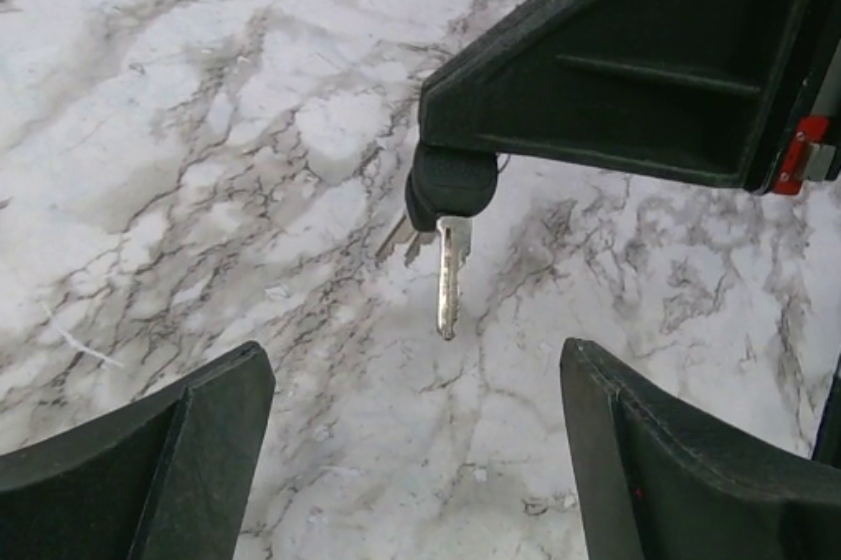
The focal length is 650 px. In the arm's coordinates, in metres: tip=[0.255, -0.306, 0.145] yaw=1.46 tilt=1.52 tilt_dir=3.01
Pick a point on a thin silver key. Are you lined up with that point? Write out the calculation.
Thin silver key: pixel (456, 228)
Where the gripper would land if lowered straight down: (293, 515)
Error right in the image ≈ 0.008 m
Error up in the image ≈ 0.032 m
Image right, in the arm's axes = (cos(yaw), sin(yaw)) = (cos(1.46), sin(1.46)) = (0.111, 0.994)
Image up, in the arm's axes = (-sin(yaw), cos(yaw)) = (-0.994, 0.111)
Move = error right × image right + error up × image up = 0.008 × (0.111, 0.994) + 0.032 × (-0.994, 0.111) = (-0.031, 0.012) m
Target = tip + move = (0.255, -0.306) + (-0.031, 0.012) = (0.224, -0.294) m
Length of the move = √((-0.031)² + 0.012²) = 0.033 m
Lined up (within 0.02 m)? 0.033 ≥ 0.02, so no
